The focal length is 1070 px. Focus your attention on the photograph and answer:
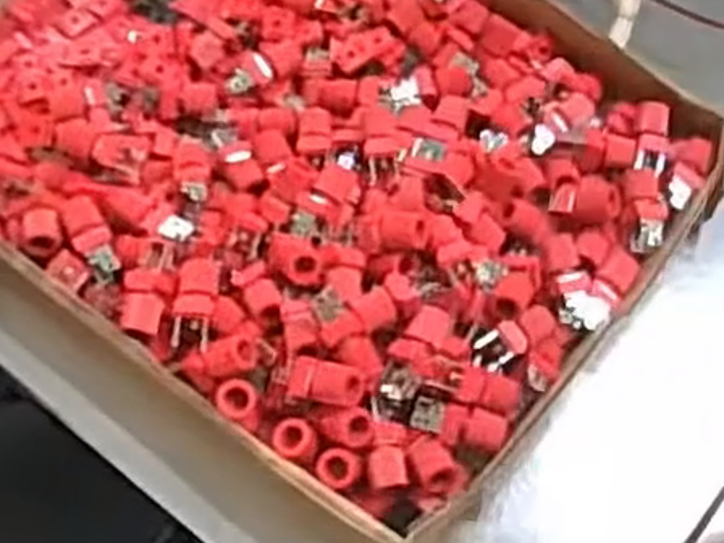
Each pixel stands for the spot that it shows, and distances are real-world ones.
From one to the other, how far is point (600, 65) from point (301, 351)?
0.190 m

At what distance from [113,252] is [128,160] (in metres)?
0.047

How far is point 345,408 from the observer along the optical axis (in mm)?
381

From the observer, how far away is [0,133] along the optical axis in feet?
1.550

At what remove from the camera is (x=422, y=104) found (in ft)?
1.516

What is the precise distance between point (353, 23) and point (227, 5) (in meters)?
0.062

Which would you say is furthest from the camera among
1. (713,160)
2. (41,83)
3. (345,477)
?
(41,83)

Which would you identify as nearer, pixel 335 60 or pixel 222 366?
pixel 222 366

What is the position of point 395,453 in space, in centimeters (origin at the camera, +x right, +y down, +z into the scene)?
(1.3, 6.5, 39.0)

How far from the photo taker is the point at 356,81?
0.468m

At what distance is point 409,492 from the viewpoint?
0.386 metres

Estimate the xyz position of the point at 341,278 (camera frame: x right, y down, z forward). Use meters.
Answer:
(-0.007, 0.003, 0.412)

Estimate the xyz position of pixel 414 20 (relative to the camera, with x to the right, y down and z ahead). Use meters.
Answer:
(0.024, -0.112, 0.475)

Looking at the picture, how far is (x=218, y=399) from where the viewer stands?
39.5 cm

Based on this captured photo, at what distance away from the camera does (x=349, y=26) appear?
484 mm

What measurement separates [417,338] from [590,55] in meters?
0.163

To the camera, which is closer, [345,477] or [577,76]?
[345,477]

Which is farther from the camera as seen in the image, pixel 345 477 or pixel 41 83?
pixel 41 83

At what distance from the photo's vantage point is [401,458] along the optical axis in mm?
389

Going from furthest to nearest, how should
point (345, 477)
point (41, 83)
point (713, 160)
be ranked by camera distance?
point (41, 83) → point (713, 160) → point (345, 477)

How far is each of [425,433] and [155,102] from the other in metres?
0.193

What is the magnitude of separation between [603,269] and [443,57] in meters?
0.122

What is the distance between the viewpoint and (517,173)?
0.433 meters
